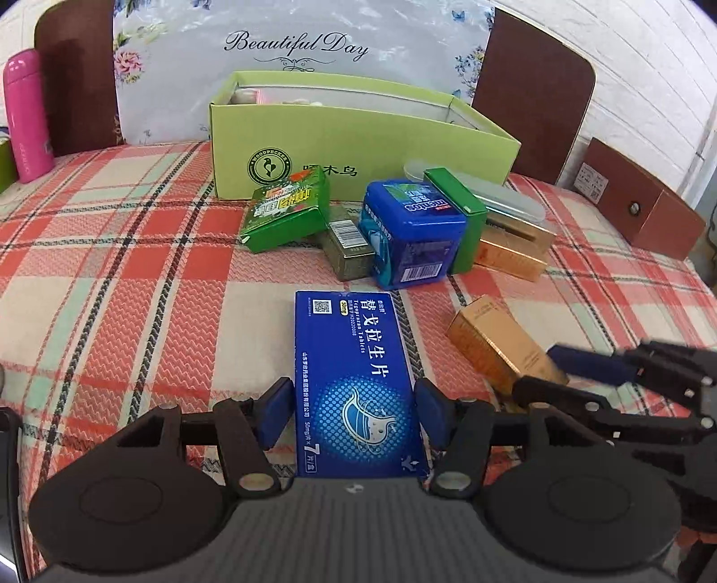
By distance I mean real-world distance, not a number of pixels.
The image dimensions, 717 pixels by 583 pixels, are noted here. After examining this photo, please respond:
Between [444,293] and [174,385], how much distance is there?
18.6 cm

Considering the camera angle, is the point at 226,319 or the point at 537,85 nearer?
the point at 226,319

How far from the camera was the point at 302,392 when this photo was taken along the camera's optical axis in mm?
138

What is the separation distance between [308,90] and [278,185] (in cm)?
18.0

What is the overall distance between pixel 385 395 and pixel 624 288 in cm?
36.1

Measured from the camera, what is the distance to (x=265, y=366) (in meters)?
0.17

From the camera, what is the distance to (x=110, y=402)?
136 millimetres

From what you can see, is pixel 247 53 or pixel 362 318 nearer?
pixel 362 318

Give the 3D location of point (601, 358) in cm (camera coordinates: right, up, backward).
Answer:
(15.0, -3.3, -15.9)

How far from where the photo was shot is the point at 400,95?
13.96 inches

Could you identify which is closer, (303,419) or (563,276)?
(303,419)

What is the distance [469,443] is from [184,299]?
18.3 centimetres

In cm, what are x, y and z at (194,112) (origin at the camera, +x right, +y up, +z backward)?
(-20.6, 24.8, -34.5)

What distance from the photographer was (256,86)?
1.034 feet

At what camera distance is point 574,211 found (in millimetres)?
397

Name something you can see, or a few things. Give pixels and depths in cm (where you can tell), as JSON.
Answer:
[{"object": "pink bottle", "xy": [25, 117]}, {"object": "upright green carton", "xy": [473, 237], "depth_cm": 22.6}, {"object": "small olive tin", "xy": [347, 251], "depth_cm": 21.0}, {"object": "blue medicine box", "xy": [354, 359], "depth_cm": 15.1}, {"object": "green packet", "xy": [287, 211], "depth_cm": 21.3}, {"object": "open light-green box", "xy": [359, 139], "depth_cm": 24.9}]

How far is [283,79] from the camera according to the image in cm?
31.5

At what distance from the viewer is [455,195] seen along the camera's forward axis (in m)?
0.22
